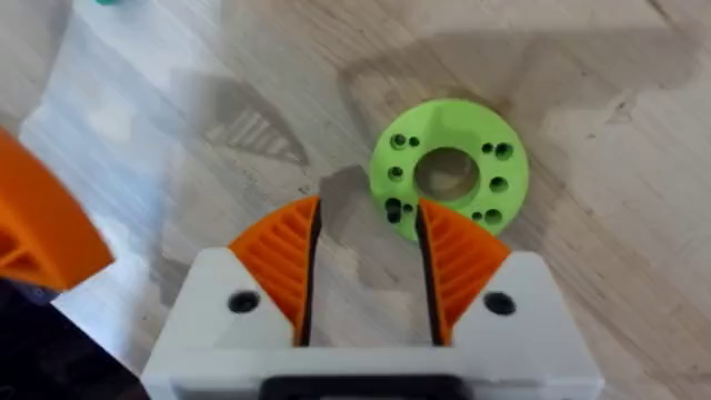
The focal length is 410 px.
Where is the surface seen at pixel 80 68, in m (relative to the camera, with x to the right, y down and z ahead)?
(-0.193, -0.087, 0.279)

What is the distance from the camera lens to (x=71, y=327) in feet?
1.152

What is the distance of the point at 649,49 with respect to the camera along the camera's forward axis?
8.29 inches

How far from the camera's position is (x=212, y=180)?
0.926ft

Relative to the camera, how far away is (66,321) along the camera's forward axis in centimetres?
35.0

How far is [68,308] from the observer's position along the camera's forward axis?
34.4 centimetres

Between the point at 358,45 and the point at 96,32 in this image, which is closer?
the point at 358,45

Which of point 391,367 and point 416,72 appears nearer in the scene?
point 391,367

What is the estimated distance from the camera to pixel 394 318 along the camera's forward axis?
0.283m

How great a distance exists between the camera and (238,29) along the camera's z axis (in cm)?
25.1

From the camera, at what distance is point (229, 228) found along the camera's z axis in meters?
0.290

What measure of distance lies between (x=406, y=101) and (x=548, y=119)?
0.081 meters

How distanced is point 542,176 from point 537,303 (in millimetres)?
121

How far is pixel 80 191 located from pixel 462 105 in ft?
0.936

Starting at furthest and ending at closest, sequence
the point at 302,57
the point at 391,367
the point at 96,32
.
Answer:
1. the point at 96,32
2. the point at 302,57
3. the point at 391,367

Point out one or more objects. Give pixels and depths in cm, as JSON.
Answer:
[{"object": "lime-green disc", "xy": [447, 177], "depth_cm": 24.7}]

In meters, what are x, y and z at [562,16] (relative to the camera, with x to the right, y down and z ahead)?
(0.107, -0.094, 0.214)

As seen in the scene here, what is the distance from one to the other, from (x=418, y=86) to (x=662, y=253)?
173 mm
